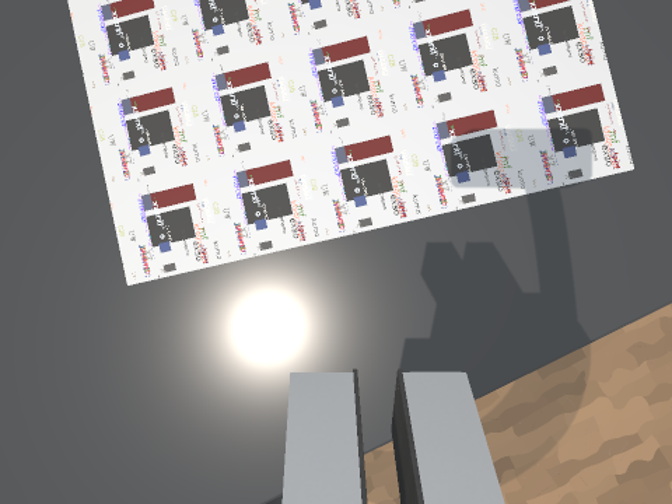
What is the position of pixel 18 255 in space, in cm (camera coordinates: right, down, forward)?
(-19.5, 0.2, 32.1)

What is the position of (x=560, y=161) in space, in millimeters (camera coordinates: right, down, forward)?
(125, -50, 305)

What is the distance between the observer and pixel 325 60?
12.33 inches

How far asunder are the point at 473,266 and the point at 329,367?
100 mm

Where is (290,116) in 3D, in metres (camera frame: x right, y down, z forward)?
(-0.027, -0.079, 0.314)

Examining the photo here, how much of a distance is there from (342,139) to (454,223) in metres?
0.08

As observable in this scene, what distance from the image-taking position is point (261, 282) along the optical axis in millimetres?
313

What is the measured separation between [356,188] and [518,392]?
93.0 centimetres

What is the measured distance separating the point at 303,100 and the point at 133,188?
11.4cm

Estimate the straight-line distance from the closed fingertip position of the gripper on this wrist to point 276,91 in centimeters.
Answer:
24.6

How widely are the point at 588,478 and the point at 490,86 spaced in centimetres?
104.5

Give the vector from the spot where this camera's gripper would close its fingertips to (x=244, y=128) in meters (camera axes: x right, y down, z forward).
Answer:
(-0.062, -0.102, 0.209)

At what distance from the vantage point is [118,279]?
1.041ft

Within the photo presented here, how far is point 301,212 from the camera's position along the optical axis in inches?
12.29

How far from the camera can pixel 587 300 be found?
30.3cm

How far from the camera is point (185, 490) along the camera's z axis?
313 mm

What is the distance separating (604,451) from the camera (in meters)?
1.09

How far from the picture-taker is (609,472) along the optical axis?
109.4cm

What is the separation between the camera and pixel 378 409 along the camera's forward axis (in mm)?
308

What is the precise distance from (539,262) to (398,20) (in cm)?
16.0
